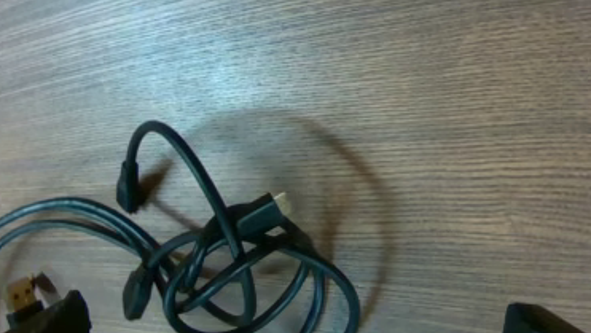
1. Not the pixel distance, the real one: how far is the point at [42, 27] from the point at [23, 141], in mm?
82 mm
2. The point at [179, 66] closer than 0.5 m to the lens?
yes
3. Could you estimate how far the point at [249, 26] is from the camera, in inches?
10.8 in
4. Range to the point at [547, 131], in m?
0.219 m
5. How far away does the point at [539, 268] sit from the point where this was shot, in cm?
22.9 cm
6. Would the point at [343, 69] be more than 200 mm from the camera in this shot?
yes
